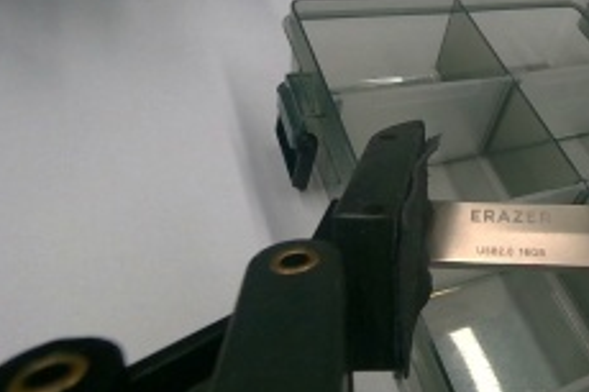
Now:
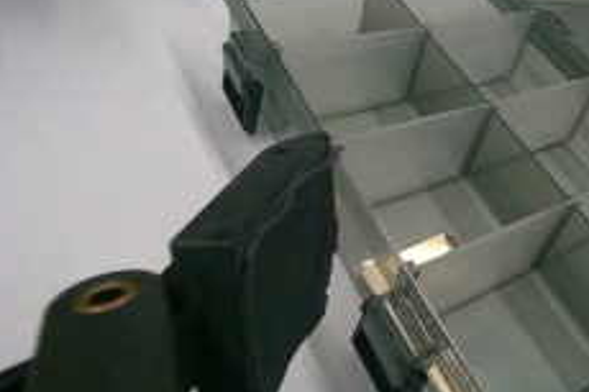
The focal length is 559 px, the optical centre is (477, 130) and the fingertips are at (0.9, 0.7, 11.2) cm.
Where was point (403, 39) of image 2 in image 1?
[486, 90]
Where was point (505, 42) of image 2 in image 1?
out of view
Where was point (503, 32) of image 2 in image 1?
out of view
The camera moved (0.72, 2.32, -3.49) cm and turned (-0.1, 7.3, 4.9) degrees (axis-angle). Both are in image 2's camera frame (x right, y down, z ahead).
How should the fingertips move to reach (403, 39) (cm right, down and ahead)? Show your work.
Same point in image 1: (486, 90)
Lens distortion: small
Without the rotation = (486, 90) rotated by (0.1, -7.3, -4.9) degrees = (411, 91)
Disparity in y = 91 - 39 = 52 px
Pixels from centre = 91 - 130 = -39 px
Depth = (focal length * move down - pixels from centre * move ahead) / disparity = (559 * 2.32 - (-39) * (-3.49)) / 52 = (1296.88 - 136.11) / 52 = 1160.77 / 52 = 22.3 cm
Right of the camera = (x - centre x) * depth / focal length = (403 - 477) * 22.3 / 559 = -3.0 cm
Down from the camera = (y - centre y) * depth / focal length = (39 - 130) * 22.3 / 559 = -3.6 cm
Offset = (right, down, depth) - fingertips = (-3.0, -3.6, 22.3) - (0.9, 0.7, 11.2) = (-3.9, -4.3, 11.1) cm
Between the fingers? no
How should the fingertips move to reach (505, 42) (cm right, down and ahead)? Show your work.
Same point in image 1: out of view, so can't triangulate
Estimated depth ≈ 26.7 cm
Right of the camera = (x - centre x) * depth / focal length = (505 - 477) * 26.7 / 559 = 1.3 cm
Down from the camera = (y - centre y) * depth / focal length = (42 - 130) * 26.7 / 559 = -4.2 cm
Offset = (right, down, depth) - fingertips = (1.3, -4.2, 26.7) - (0.9, 0.7, 11.2) = (0.4, -4.9, 15.5) cm
Between the fingers? no
